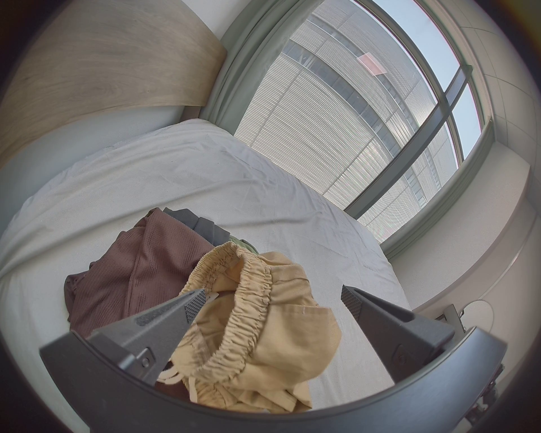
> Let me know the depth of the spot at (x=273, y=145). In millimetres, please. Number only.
1080
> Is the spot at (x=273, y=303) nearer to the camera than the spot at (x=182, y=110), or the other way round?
spot at (x=273, y=303)
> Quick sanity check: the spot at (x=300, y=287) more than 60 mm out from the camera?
yep
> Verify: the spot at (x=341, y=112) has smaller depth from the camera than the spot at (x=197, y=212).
nope
